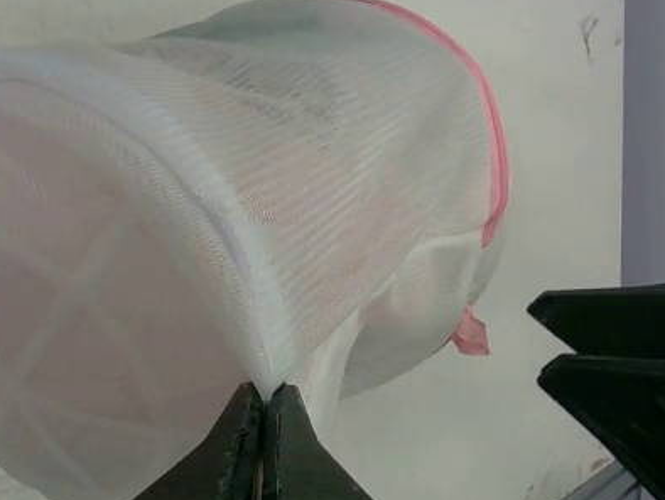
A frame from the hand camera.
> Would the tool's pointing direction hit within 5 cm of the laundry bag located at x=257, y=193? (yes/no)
Yes
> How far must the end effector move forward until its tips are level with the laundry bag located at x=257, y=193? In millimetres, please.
Only counting the approach direction, the laundry bag located at x=257, y=193 is forward of the fingertip plane by 36 mm.
